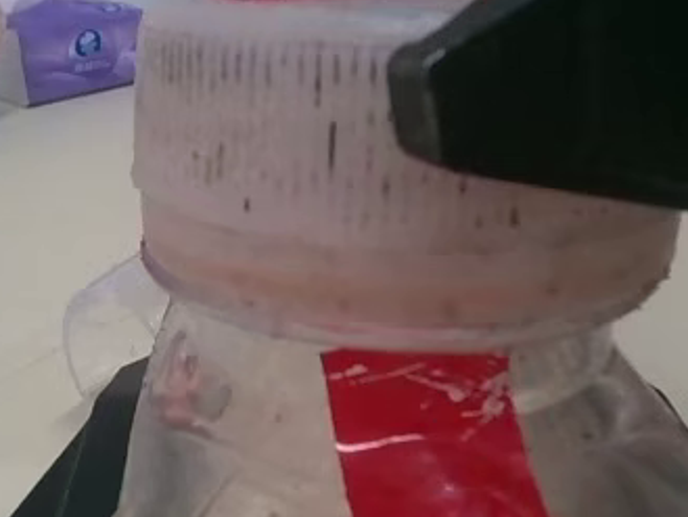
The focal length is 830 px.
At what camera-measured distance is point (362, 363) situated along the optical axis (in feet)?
0.196

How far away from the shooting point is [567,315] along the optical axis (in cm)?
6.1

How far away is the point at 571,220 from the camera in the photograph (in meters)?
0.058

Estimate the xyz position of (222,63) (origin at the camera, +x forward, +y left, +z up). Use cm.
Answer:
(5.7, 0.8, 1.3)

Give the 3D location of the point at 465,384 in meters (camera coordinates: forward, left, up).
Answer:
(0.060, -0.009, -0.009)

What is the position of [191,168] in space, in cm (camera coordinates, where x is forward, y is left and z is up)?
(5.9, 1.1, 0.6)

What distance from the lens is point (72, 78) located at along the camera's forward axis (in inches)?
25.62

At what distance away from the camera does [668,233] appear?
64 millimetres

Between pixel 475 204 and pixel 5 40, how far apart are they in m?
0.647

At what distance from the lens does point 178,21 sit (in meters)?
0.059

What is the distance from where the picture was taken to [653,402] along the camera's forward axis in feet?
0.225

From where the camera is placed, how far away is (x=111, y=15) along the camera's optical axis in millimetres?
670

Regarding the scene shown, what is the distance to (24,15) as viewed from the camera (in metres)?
0.626
